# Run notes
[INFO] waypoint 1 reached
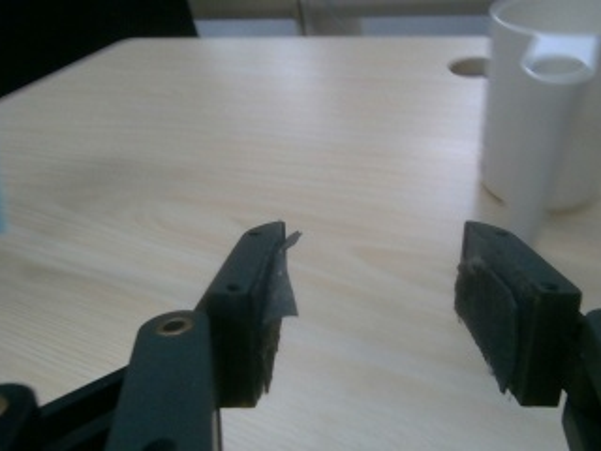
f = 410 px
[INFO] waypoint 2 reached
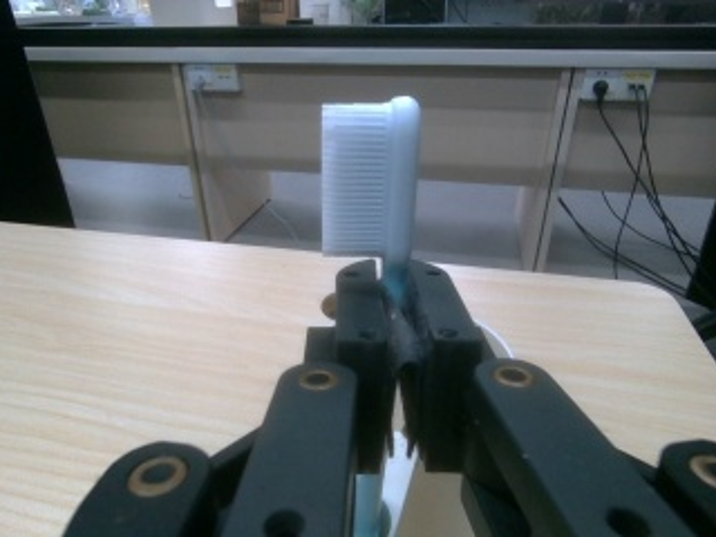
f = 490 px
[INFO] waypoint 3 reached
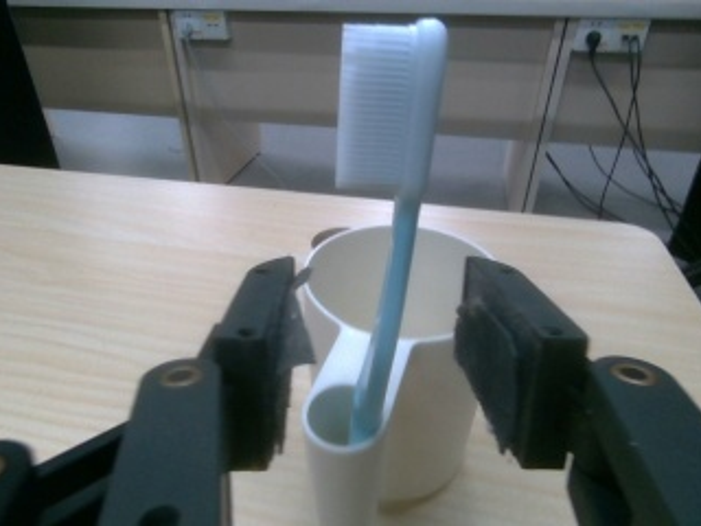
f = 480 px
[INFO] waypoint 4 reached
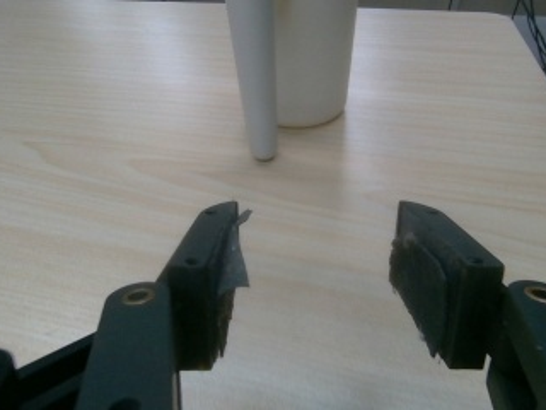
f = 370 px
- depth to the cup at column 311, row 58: 8.6 inches
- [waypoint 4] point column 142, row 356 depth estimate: 2.1 inches
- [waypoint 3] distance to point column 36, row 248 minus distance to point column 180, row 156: -71.5 inches
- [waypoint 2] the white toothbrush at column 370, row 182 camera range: 3.7 inches
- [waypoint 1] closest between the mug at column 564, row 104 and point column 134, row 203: the mug at column 564, row 104
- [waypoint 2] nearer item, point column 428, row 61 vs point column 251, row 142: point column 428, row 61
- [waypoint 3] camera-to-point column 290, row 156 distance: 86.1 inches
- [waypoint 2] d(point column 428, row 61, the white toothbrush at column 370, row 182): 56.1 inches
